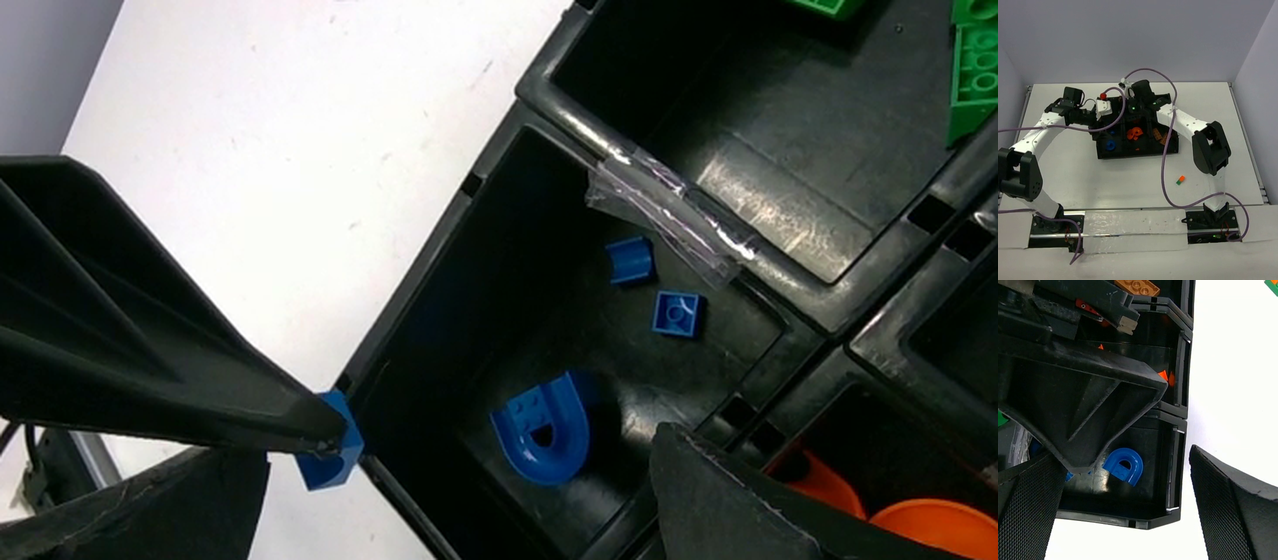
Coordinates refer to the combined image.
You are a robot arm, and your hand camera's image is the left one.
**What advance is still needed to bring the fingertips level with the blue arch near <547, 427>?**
Roughly 7.7 cm ahead of the tips.

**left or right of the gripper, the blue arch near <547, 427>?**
Easy: right.

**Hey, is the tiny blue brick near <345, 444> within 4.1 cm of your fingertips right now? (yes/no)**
Yes

